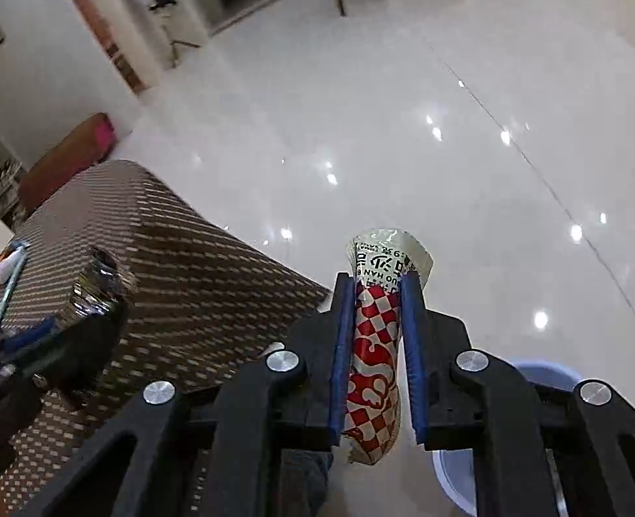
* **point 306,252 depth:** 1.24m
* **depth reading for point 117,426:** 0.07m
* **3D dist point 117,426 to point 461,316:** 0.89m
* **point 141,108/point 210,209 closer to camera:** point 210,209
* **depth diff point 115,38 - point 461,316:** 2.56m
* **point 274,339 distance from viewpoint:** 0.37m
